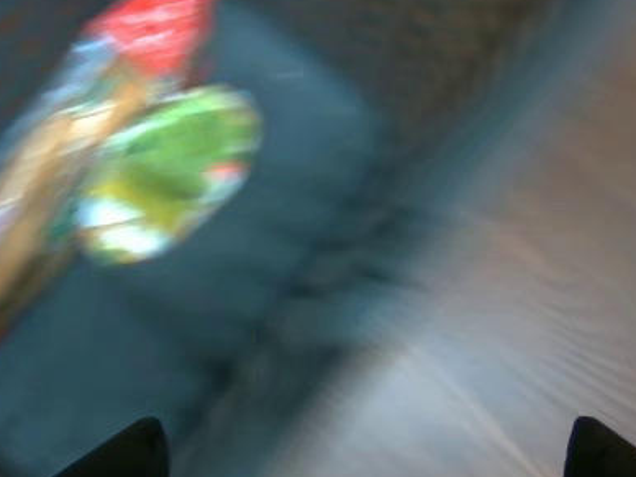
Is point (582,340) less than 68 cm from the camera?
Yep

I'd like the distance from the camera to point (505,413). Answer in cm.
40.1 cm or so.

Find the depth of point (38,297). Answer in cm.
About 37.7 cm.

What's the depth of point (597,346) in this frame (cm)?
About 41.0 cm.

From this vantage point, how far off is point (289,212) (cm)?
Its depth is about 39.5 cm.

